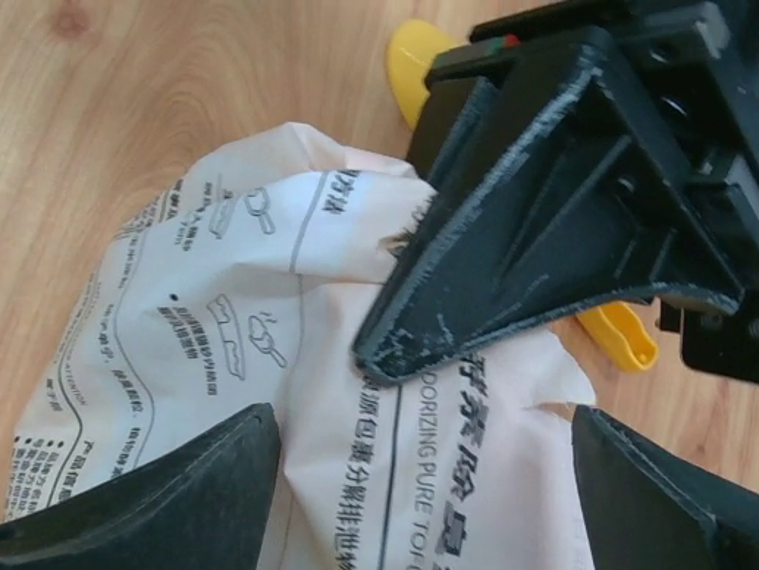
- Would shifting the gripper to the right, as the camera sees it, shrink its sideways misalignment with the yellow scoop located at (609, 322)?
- Yes
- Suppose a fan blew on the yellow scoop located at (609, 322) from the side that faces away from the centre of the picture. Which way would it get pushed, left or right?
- Left
